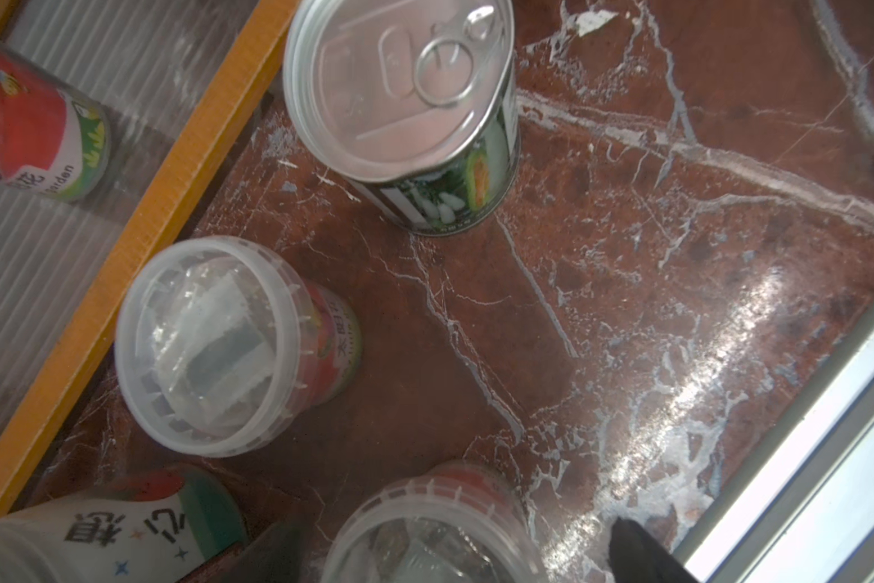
whats the distance gripper tips -> the silver-topped tin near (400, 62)
Give it in centimeters. Roughly is fine. Number only. Answer: 13
